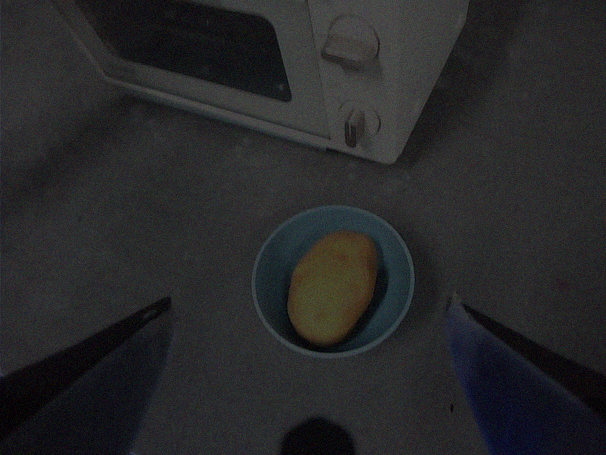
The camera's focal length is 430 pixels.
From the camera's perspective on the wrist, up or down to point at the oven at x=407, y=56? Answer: Up.
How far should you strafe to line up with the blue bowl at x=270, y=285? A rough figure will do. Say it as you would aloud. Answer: Three centimetres left.
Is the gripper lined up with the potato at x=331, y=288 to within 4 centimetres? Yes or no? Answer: No.
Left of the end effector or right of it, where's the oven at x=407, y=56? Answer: Right.
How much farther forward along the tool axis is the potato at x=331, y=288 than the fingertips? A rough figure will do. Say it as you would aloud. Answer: Sixteen centimetres.
